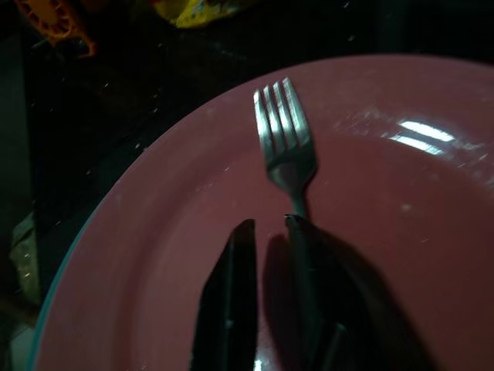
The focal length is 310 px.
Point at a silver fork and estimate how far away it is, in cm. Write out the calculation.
Position in the image: (283, 131)
Edge pixels: (264, 155), (312, 143)
Size in pixels = √((312 − 264)² + (155 − 143)²) = 49 px
Actual size ≈ 2.3 cm
Depth = focal length × actual size ÷ size in pixels = 310 × 2.3 ÷ 49 = 14.6 cm
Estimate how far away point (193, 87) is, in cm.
24.2
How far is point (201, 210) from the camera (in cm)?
15.0
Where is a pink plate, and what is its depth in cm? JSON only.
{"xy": [402, 187], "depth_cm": 12.1}
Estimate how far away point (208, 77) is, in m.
0.244
